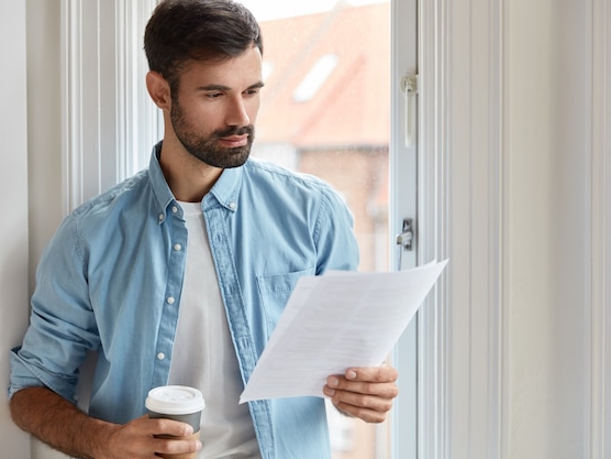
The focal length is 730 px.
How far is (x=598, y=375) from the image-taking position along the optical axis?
1.18m

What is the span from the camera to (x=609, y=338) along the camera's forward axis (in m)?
1.17

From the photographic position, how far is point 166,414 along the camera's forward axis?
3.48 ft

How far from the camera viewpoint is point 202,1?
132 centimetres

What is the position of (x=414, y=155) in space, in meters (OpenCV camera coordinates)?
(0.21, -0.14, 1.38)

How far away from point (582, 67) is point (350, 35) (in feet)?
1.65

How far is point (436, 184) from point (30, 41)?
943mm

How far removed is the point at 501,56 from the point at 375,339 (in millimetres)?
510

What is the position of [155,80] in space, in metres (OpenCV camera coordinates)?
(-0.28, -0.28, 1.38)

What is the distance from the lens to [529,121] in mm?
1212

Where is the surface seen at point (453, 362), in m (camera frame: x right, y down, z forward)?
(0.25, 0.23, 1.26)

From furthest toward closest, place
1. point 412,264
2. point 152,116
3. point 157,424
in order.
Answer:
1. point 152,116
2. point 412,264
3. point 157,424

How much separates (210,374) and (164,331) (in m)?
0.12

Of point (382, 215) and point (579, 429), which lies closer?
point (579, 429)

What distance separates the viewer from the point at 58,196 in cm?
160

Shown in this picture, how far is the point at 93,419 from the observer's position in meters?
1.34

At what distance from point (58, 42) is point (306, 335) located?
96cm

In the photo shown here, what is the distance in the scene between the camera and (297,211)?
140cm

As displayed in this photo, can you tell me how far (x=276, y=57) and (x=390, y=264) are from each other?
20.7 inches

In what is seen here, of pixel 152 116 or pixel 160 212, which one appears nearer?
pixel 160 212

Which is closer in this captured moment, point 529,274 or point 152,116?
point 529,274

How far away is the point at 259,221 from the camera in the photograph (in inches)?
55.4

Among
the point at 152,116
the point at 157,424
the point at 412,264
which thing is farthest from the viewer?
the point at 152,116
